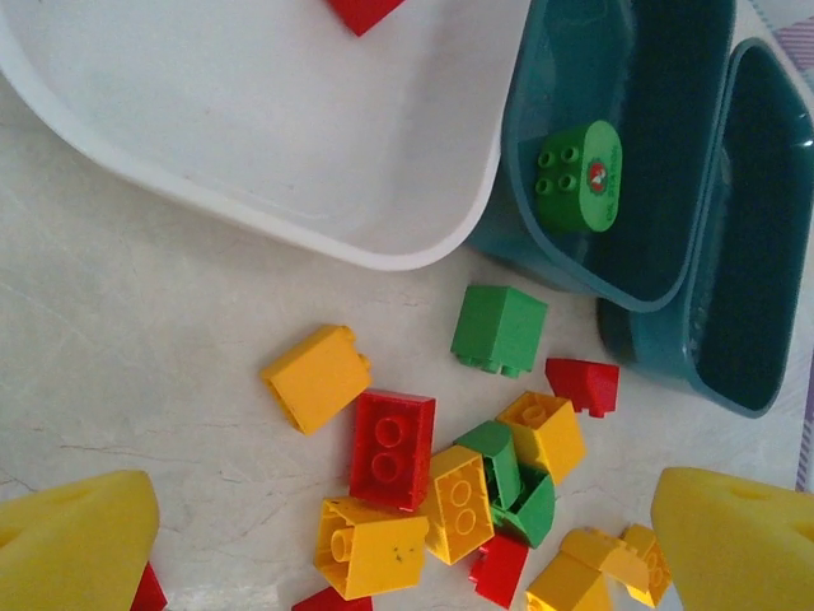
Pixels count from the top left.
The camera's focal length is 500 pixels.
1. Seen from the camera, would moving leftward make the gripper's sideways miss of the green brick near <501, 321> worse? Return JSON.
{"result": "yes"}
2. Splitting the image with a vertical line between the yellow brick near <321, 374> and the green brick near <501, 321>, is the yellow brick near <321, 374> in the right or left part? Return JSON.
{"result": "left"}
